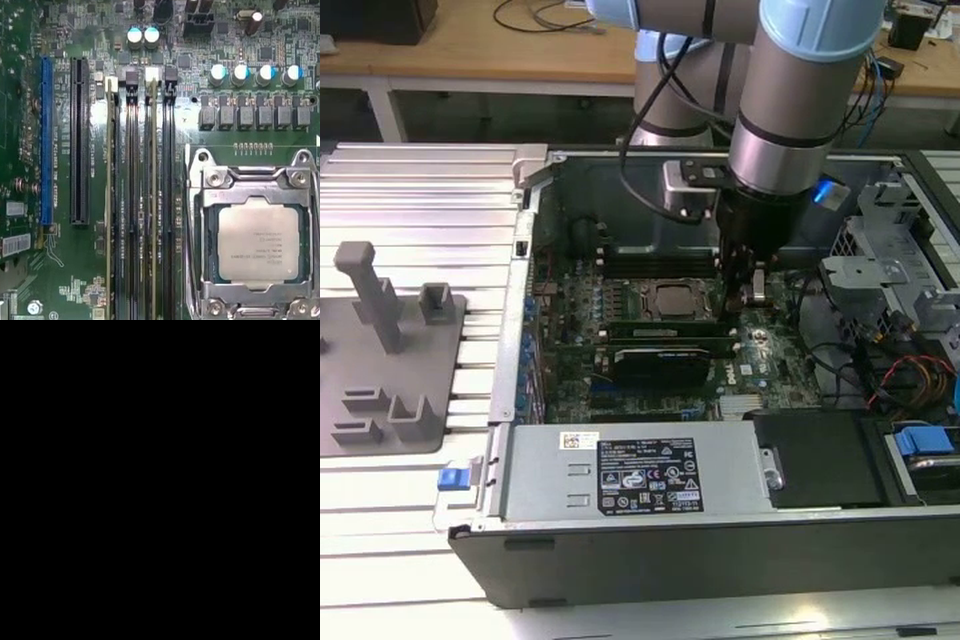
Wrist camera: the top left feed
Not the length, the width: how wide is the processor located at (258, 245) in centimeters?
I'd say 4.4 centimetres.

